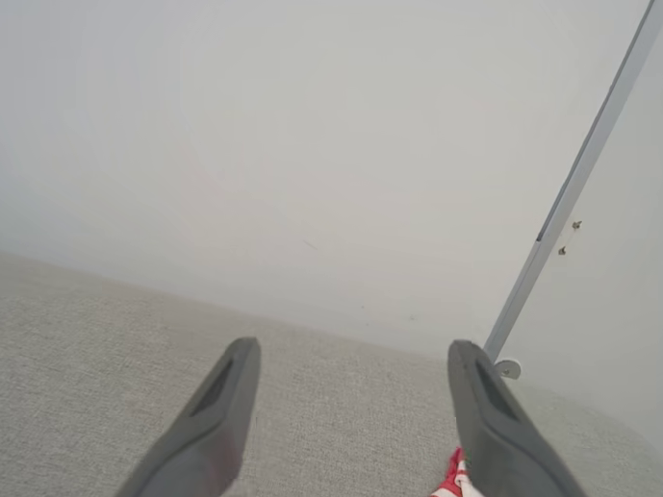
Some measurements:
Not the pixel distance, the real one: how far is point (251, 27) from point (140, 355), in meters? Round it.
0.33 meters
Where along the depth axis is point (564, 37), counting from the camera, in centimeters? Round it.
49 centimeters
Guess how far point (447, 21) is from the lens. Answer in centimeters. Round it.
48 centimeters
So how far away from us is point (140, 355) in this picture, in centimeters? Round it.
33 centimeters
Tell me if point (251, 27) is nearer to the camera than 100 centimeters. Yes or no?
yes
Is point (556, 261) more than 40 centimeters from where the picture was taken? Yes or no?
yes
